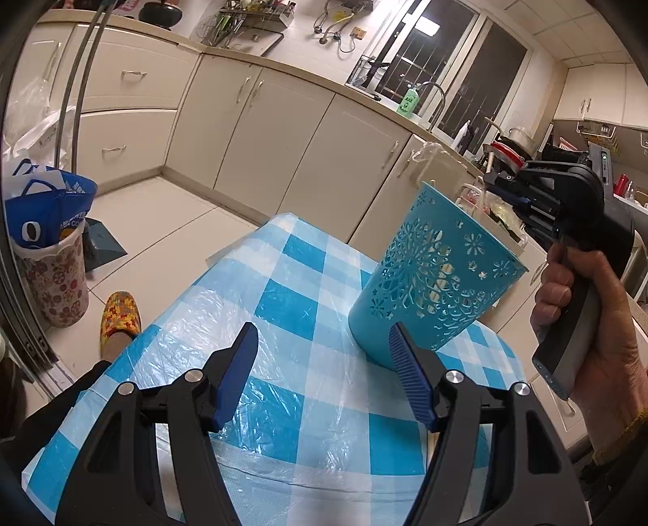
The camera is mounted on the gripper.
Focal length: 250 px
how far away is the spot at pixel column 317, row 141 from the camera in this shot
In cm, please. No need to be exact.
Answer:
Close to 100 centimetres.
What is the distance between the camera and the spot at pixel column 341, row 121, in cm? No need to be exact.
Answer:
About 94 centimetres from the camera.
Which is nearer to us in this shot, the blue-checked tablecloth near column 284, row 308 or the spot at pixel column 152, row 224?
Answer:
The blue-checked tablecloth near column 284, row 308 is the nearer one.
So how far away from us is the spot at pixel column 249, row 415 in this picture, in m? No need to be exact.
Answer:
Close to 0.13 metres.
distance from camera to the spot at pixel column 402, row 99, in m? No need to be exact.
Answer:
It's roughly 1.37 metres from the lens.
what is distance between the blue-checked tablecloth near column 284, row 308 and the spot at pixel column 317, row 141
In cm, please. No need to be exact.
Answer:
~96 centimetres
